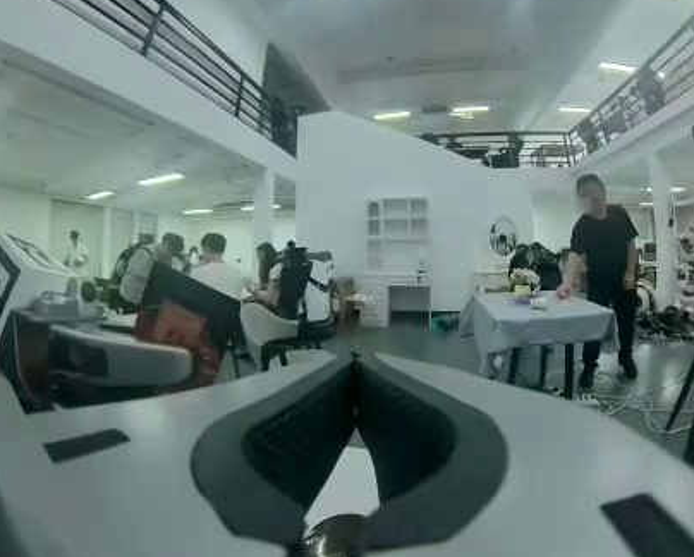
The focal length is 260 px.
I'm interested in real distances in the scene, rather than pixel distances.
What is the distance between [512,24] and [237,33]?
5837 mm

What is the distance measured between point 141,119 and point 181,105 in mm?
546

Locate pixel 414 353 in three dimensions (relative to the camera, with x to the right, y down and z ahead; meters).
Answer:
(0.787, 0.893, 3.034)

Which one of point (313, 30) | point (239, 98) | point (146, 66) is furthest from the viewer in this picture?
point (313, 30)

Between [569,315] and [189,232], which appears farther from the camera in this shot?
[189,232]

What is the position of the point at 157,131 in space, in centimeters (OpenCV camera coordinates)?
(-254.6, -181.0, 262.0)

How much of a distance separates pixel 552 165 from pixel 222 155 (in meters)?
7.24

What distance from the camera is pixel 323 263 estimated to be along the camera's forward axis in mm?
3625

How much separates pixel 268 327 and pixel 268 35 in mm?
5798

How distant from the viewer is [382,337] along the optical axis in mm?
3593

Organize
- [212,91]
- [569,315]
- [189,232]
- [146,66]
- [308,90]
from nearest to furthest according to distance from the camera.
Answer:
[569,315]
[146,66]
[212,91]
[308,90]
[189,232]

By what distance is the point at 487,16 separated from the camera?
3317 mm

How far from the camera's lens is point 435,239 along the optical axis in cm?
401.0

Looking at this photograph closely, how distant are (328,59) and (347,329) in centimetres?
595.8

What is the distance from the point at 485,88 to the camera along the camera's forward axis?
577.0cm

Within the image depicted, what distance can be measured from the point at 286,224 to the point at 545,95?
8.15m

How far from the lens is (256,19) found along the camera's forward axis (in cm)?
336.5

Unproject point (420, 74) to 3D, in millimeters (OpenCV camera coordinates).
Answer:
(1973, -5347, 5415)

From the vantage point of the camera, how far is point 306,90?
5645 millimetres

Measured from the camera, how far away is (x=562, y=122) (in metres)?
5.95

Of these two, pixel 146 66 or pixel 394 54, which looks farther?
pixel 394 54

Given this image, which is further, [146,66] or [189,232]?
[189,232]

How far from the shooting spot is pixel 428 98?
6.43m
